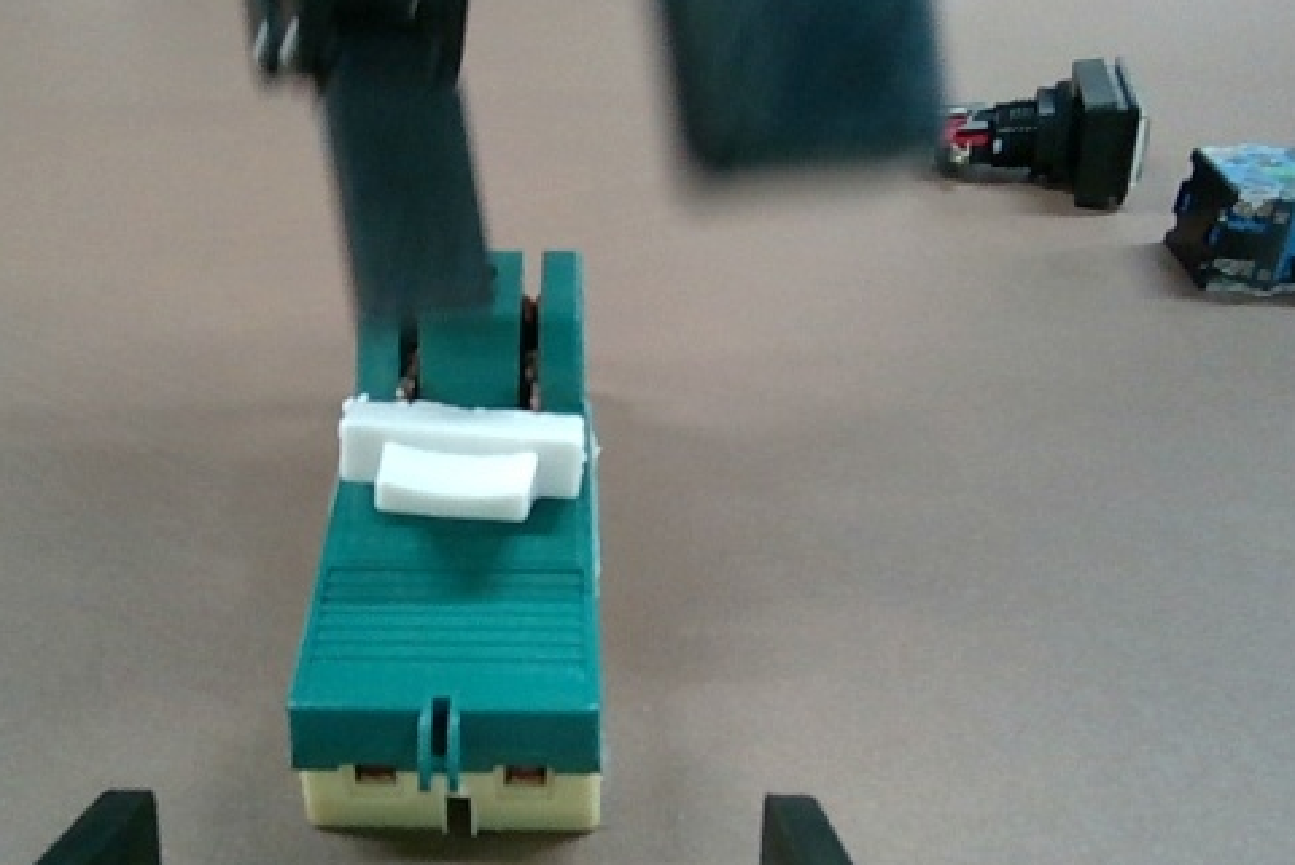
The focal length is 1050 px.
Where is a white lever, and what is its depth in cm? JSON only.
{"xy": [464, 462], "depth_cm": 16.5}
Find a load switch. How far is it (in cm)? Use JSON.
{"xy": [450, 629], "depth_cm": 15.2}
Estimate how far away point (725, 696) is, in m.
0.18
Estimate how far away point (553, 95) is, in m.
0.42
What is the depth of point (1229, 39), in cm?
48.4
